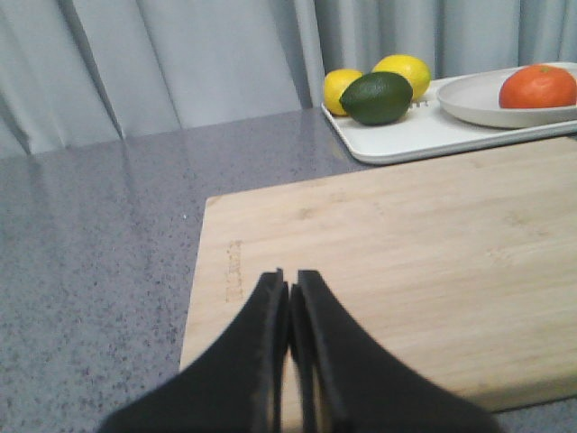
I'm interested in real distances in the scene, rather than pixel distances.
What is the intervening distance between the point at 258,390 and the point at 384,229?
0.806 ft

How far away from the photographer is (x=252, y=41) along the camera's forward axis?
0.628m

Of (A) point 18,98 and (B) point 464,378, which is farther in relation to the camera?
(A) point 18,98

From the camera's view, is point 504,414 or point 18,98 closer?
point 504,414

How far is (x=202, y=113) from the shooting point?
0.665 meters

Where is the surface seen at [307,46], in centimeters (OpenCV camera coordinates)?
(2.7, -21.9, 64.9)

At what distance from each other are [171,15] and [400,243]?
48.0 cm

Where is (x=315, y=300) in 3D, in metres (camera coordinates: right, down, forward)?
(0.006, 0.023, 0.098)

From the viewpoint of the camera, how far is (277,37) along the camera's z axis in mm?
636

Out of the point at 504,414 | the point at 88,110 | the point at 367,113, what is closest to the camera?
the point at 504,414

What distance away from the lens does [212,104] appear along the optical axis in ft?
2.170

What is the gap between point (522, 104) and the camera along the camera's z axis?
44.3cm

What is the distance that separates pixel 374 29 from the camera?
0.691 m

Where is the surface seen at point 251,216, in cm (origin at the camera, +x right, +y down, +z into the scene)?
(-2.9, 1.6, 34.2)

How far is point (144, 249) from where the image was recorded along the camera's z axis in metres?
0.352

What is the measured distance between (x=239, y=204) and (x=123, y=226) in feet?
0.369

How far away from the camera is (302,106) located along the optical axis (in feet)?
2.275

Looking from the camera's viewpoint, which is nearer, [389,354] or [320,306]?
[389,354]

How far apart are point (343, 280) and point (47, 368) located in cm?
17.2

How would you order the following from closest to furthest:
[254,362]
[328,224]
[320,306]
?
[254,362]
[320,306]
[328,224]

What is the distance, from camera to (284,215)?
33.7 centimetres

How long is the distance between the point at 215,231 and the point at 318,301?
0.784 ft

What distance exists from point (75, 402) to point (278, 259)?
0.435ft
